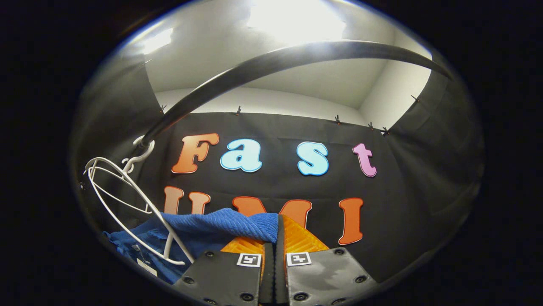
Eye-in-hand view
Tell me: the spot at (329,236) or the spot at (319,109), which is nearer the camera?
spot at (329,236)
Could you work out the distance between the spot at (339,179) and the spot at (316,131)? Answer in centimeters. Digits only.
42.6
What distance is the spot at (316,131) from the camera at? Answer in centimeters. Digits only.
92.0
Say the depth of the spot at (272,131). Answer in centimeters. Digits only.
89.2
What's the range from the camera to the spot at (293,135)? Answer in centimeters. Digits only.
87.3
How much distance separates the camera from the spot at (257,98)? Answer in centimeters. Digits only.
171.2
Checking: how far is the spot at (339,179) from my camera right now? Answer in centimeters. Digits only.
67.5
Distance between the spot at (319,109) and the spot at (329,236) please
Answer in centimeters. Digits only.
175.4
